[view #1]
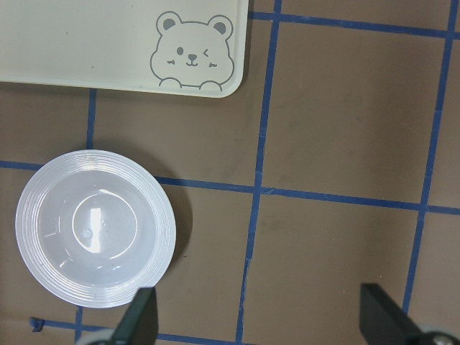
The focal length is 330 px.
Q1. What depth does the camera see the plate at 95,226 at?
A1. 487 mm

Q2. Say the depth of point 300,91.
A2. 464 mm

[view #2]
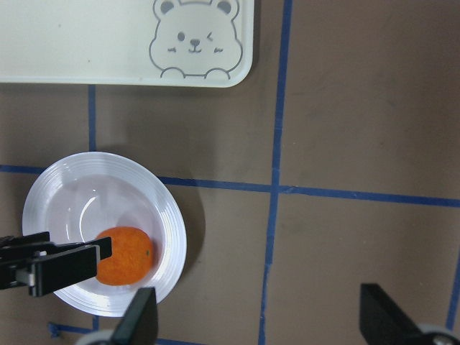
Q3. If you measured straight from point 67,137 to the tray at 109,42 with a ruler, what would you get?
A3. 136 mm

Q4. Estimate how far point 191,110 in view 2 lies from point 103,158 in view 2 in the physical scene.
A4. 124 mm

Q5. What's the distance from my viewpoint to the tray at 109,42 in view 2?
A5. 419 mm

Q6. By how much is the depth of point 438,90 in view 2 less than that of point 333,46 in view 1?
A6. 70 mm

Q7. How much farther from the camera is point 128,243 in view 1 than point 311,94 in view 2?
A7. 86 mm

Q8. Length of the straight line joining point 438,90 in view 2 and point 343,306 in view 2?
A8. 294 mm

